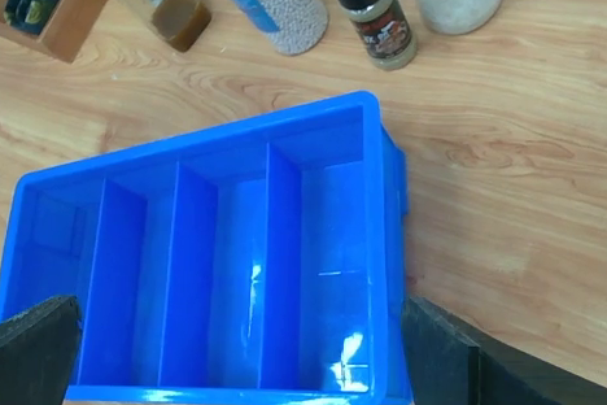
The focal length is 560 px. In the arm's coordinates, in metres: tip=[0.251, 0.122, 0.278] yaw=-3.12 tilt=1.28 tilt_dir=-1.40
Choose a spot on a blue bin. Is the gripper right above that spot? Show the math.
Blue bin: pixel (218, 234)
Where the gripper would land: (436, 392)
Error right in the picture ≈ -0.170 m
Error up in the picture ≈ 0.142 m
Picture right, in the arm's axes = (cos(yaw), sin(yaw)) = (cos(-3.12), sin(-3.12)) = (-1.000, -0.022)
Picture up, in the arm's axes = (-sin(yaw), cos(yaw)) = (0.022, -1.000)
Move = error right × picture right + error up × picture up = -0.170 × (-1.000, -0.022) + 0.142 × (0.022, -1.000) = (0.173, -0.138) m
Goal = tip + move = (0.251, 0.122) + (0.173, -0.138) = (0.424, -0.016) m
Length of the move = √(0.173² + (-0.138)²) = 0.221 m
Lined up (within 0.02 m)? 0.221 ≥ 0.02, so no
